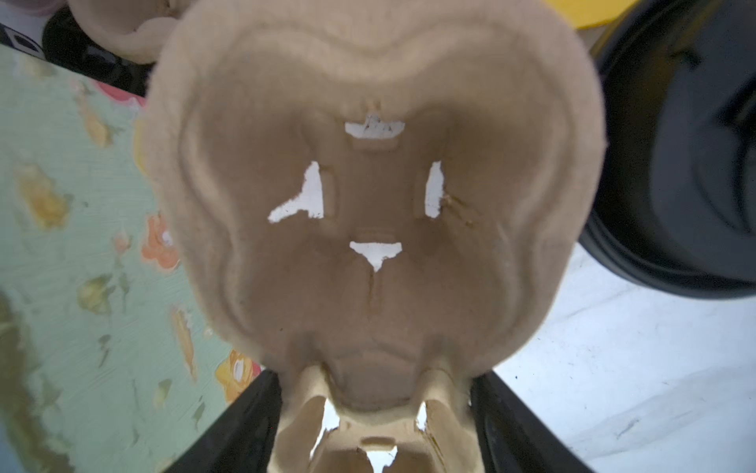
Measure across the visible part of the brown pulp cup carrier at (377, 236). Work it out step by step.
Real span ≈ 10.5 cm
Edges: (172, 236), (577, 236)
Span in the image = 577 − 172 = 405 px
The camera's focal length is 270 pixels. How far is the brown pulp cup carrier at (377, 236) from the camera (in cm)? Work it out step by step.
Distance = focal length × real span / span in the image = 270 × 10.5 / 405 = 7.0 cm
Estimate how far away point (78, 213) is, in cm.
11.0
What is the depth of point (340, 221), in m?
0.113
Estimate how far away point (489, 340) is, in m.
0.086
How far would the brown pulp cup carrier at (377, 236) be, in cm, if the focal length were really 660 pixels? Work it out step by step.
Distance = focal length × real span / span in the image = 660 × 10.5 / 405 = 17.1 cm
